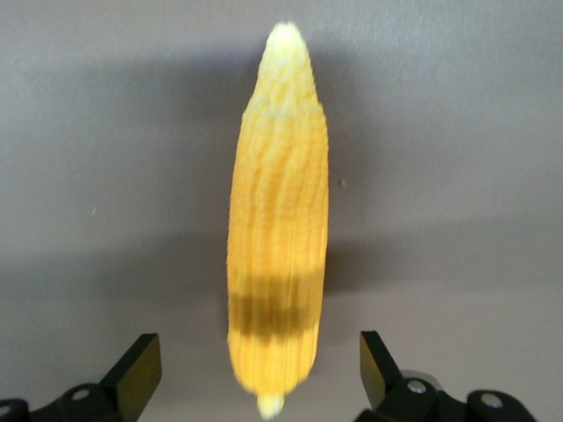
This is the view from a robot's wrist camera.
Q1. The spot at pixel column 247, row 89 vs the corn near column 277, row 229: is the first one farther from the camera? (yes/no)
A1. yes

